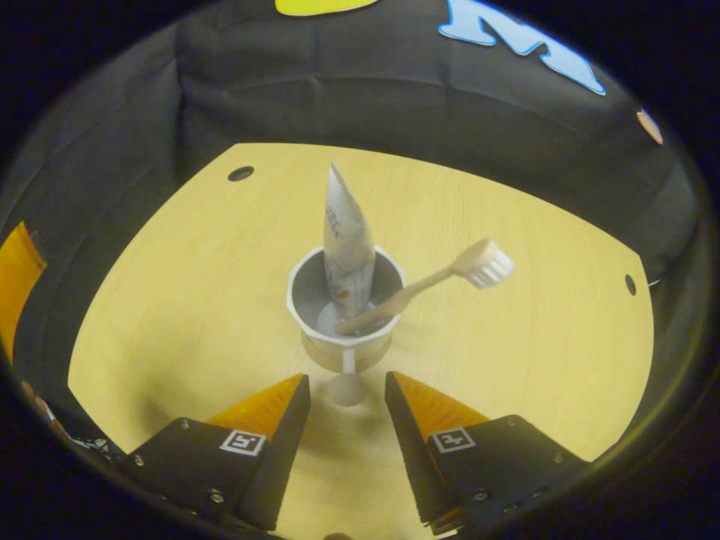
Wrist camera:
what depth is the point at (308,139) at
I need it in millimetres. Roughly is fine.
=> 582
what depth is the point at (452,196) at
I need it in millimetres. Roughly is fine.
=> 375
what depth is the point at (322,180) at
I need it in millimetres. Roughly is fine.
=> 401
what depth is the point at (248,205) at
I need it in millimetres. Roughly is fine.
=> 369
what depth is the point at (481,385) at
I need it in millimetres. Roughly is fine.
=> 206
